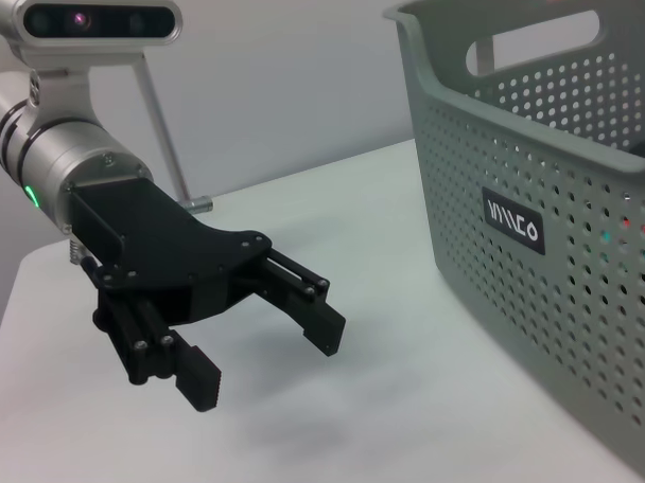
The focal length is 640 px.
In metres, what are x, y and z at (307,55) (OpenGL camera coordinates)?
(-0.017, 0.208, -0.723)

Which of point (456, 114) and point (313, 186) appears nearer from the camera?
point (456, 114)

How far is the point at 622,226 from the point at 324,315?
0.135m

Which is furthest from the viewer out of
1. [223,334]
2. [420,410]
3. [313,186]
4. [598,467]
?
[313,186]

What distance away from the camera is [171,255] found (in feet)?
1.000

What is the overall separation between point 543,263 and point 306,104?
48.8cm

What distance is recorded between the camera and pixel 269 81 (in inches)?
28.60

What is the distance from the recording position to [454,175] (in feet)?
1.246

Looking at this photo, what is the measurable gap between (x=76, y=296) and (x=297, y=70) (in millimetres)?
341

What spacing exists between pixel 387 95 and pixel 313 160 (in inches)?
4.57

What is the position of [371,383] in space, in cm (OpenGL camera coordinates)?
(3.0, -8.7, -38.9)

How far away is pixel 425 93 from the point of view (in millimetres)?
377

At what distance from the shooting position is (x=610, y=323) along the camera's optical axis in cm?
26.9

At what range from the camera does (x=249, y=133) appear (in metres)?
0.748

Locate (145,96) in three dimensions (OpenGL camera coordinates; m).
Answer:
(-0.192, 0.157, -0.705)

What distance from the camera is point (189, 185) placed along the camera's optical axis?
0.760m

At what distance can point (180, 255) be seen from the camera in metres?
0.306

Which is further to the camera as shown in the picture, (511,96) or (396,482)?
(511,96)

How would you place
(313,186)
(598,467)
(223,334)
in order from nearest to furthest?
1. (598,467)
2. (223,334)
3. (313,186)

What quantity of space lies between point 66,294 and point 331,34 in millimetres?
392

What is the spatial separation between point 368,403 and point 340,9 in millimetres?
484

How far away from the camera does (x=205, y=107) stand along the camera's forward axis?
2.375 ft

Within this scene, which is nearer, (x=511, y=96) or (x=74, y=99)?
(x=74, y=99)
